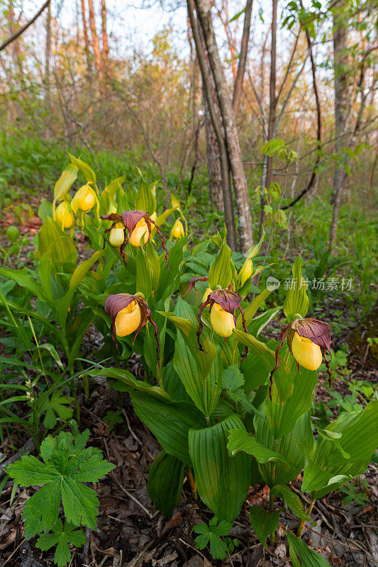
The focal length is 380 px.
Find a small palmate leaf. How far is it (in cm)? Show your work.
Pixel: (60, 483)
Edges: (29, 536), (86, 433)
Size in the image = sqrt((86 - 29)^2 + (536 - 433)^2) = 118 px
Actual size ≈ 13.9 cm
Depth = focal length * actual size / size in the image = 380 * 13.9 / 118 = 44.8 cm
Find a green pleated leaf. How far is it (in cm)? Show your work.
Pixel: (220, 469)
Edges: (211, 427), (230, 520)
Size in the image = sqrt((230 - 211)^2 + (520 - 427)^2) = 95 px
Actual size ≈ 12.6 cm
Depth = focal length * actual size / size in the image = 380 * 12.6 / 95 = 50.4 cm
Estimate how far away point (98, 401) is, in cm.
74.8
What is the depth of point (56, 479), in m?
0.458
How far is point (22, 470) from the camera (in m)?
0.445
